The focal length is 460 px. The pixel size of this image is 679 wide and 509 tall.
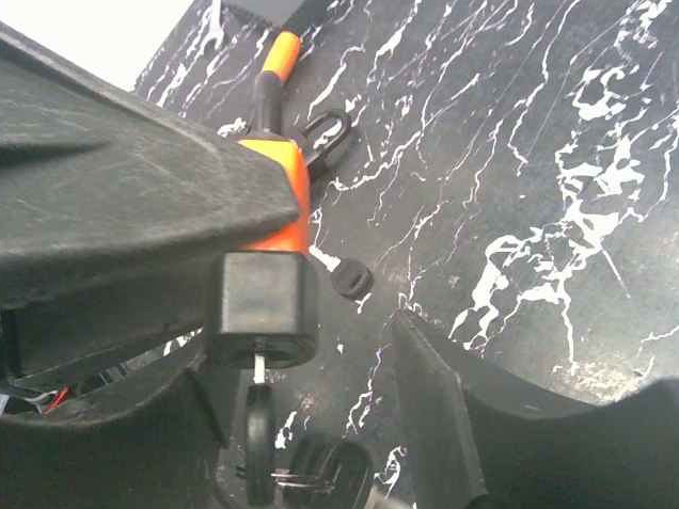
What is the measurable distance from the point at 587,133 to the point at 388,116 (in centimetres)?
14.9

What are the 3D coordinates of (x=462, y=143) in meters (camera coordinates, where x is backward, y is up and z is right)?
(-0.336, 0.080, 0.088)

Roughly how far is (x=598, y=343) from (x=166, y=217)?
0.790 ft

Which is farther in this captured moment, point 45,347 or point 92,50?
point 92,50

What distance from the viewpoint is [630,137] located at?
0.925ft

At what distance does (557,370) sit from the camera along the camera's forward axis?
248 millimetres

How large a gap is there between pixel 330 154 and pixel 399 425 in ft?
0.741

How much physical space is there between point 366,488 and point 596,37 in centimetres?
33.1

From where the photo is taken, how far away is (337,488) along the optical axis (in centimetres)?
27.5

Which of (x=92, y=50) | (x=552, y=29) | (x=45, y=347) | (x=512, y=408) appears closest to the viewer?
(x=512, y=408)

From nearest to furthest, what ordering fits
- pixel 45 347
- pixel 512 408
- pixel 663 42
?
pixel 512 408
pixel 45 347
pixel 663 42

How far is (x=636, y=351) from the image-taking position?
9.26 inches

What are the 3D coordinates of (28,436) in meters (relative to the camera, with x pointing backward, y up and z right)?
(-0.043, -0.018, -0.030)

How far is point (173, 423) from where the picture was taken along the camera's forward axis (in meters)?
0.081

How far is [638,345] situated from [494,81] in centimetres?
20.8

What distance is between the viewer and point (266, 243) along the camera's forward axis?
0.280 feet

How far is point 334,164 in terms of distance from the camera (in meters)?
0.386

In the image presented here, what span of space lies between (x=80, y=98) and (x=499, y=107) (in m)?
0.308

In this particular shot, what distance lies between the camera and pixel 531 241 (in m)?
0.284

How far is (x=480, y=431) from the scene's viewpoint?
70 millimetres

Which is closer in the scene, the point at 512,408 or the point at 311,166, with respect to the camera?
the point at 512,408

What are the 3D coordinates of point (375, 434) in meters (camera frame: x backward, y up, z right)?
(-0.278, -0.109, 0.021)

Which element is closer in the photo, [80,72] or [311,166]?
[80,72]
